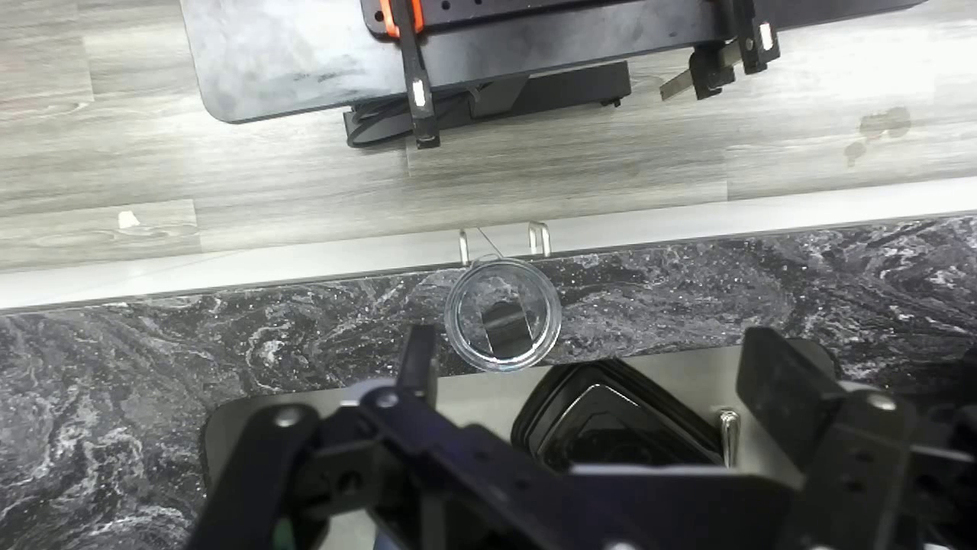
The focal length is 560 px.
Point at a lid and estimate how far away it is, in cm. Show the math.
Pixel: (504, 310)
Edges: (445, 313), (560, 313)
Size in pixels = 560 − 445 = 115 px
True size ≈ 8.8 cm
Distance = focal length × true size / size in pixels = 560 × 8.8 / 115 = 42.9 cm
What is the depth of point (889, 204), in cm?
48.2
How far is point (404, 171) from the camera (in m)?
1.273
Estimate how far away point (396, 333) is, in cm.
43.6
